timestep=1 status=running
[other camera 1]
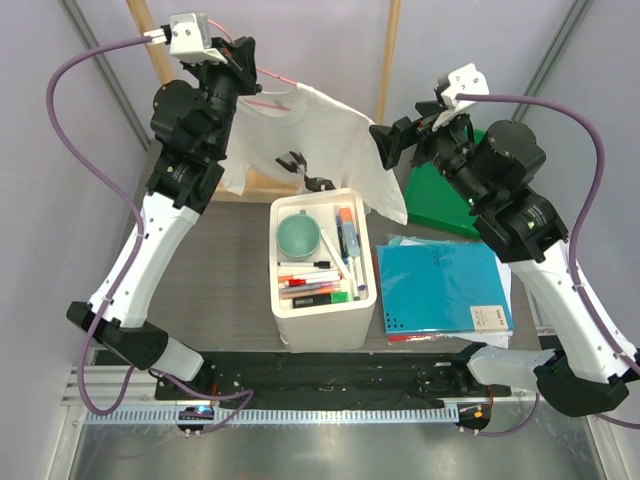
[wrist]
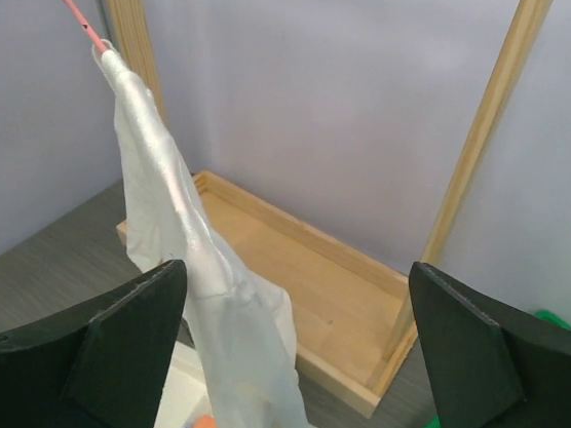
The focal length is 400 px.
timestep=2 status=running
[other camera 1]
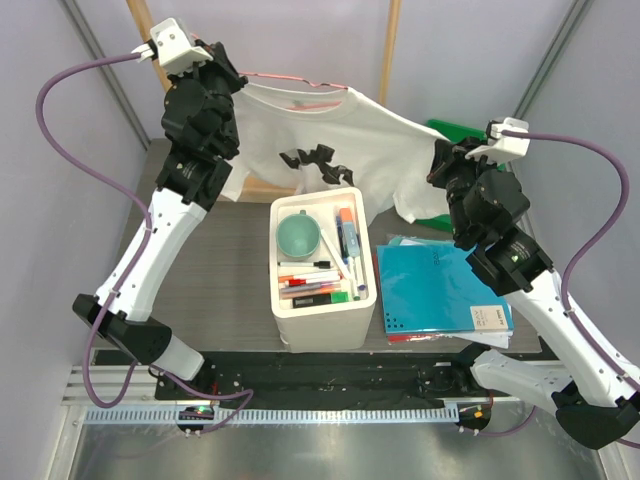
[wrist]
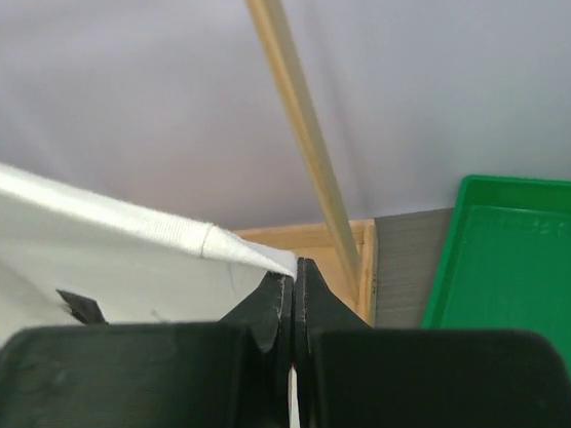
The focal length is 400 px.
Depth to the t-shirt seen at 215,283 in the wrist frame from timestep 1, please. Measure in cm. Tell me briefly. 15.3 centimetres.
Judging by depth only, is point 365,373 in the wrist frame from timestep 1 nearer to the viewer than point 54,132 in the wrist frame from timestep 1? yes
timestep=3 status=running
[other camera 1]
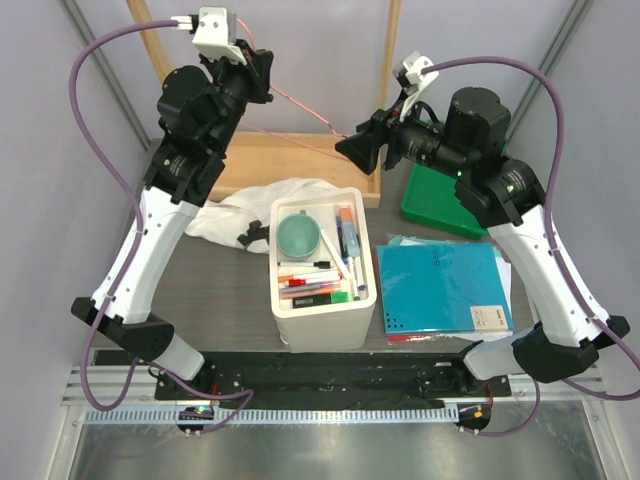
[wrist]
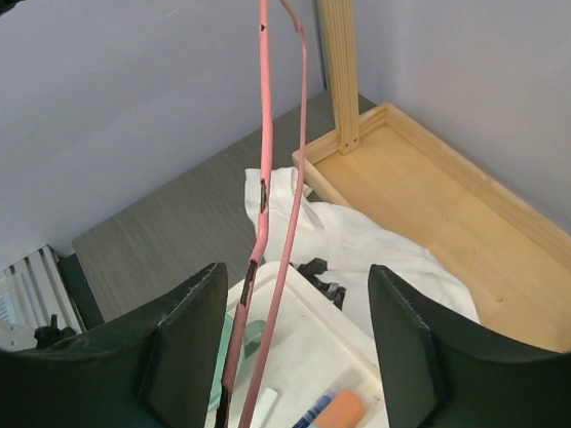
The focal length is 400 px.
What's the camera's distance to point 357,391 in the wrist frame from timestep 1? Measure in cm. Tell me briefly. The camera is 55.9 centimetres from point 357,391 in the wrist frame from timestep 1.
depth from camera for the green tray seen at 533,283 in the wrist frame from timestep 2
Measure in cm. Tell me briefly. Approximately 55.9 centimetres.
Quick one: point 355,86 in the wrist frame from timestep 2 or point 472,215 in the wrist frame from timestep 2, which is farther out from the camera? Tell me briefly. point 472,215 in the wrist frame from timestep 2
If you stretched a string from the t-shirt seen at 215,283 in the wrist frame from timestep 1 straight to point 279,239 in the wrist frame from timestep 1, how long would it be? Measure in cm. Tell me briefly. approx 68.1 centimetres
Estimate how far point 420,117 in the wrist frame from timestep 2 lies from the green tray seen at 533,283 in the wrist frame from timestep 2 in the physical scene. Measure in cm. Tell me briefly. About 29.5 centimetres, straight-line.
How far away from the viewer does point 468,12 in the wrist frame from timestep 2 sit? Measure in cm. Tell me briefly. It's 50.0 centimetres away.
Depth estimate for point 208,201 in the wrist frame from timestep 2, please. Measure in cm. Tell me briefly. Looks like 78.8 centimetres.
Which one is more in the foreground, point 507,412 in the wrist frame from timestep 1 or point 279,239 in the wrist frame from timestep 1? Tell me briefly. Should be point 507,412 in the wrist frame from timestep 1.
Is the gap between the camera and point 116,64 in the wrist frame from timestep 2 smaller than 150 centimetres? yes
